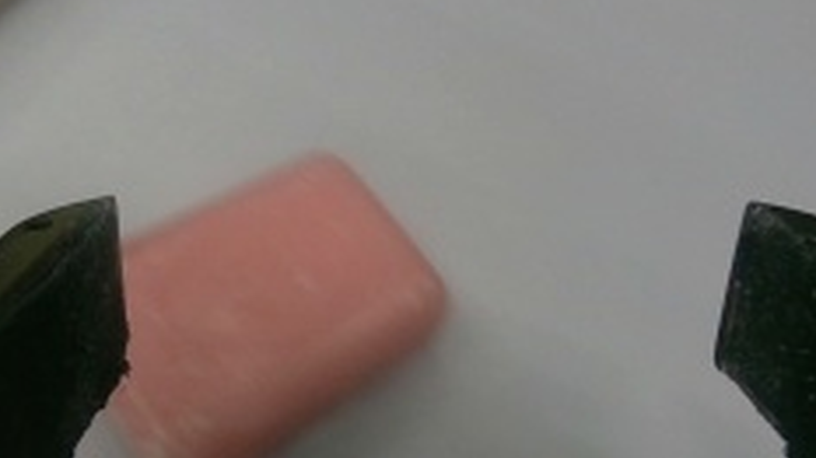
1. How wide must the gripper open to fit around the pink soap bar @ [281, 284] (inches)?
2.1
